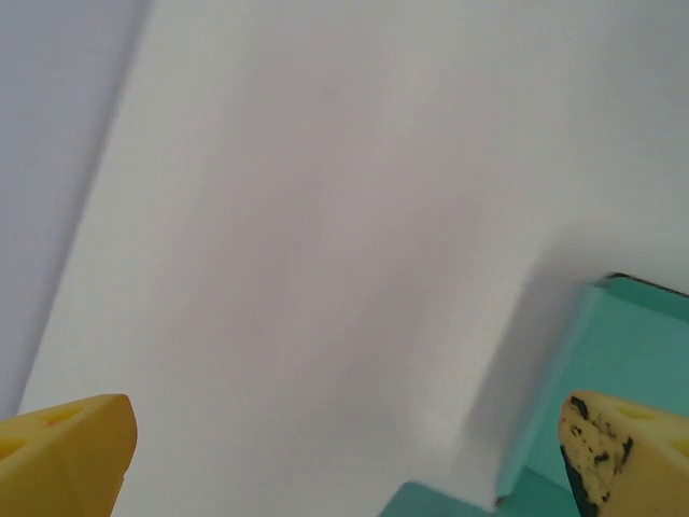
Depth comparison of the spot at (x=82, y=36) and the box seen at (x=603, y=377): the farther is the spot at (x=82, y=36).
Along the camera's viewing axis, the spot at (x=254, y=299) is 32 cm out.
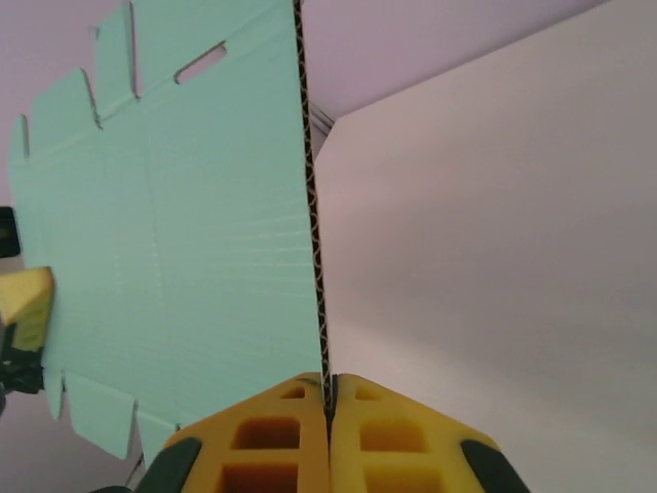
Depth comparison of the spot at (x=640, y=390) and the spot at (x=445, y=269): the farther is the spot at (x=445, y=269).
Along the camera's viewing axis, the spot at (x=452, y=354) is 36 cm out.
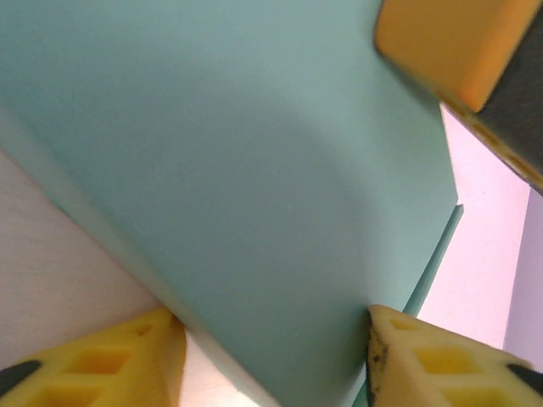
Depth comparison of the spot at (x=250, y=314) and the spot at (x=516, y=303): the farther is the spot at (x=516, y=303).
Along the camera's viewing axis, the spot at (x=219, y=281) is 6 cm out.
